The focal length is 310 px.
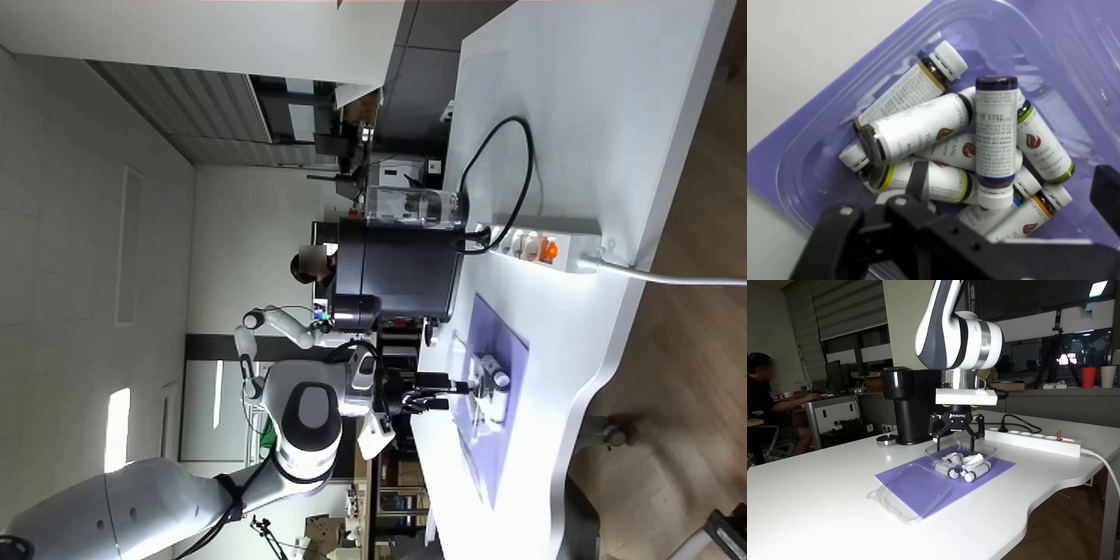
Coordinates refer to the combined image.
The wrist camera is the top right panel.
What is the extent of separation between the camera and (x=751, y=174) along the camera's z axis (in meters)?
0.218

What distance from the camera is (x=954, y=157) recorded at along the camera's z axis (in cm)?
19.5

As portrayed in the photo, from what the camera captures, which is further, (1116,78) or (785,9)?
(1116,78)

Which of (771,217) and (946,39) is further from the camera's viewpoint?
(771,217)

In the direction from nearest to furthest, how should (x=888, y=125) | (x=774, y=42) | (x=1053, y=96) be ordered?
(x=888, y=125) < (x=774, y=42) < (x=1053, y=96)

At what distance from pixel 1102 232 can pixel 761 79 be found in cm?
28.3

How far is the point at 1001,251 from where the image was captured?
0.083 meters

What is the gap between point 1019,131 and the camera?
0.644ft

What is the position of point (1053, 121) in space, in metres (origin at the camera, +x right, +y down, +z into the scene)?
(0.088, -0.014, 0.217)

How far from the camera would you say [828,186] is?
0.738 ft

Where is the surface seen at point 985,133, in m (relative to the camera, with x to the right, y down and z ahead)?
(0.030, -0.004, 0.175)

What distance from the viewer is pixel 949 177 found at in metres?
0.197

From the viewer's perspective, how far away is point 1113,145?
228 millimetres

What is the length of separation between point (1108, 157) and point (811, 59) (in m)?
0.224

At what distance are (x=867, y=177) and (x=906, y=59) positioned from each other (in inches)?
3.09

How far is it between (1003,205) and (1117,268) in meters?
0.112

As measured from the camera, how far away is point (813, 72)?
198mm

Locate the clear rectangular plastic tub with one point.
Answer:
(820, 167)
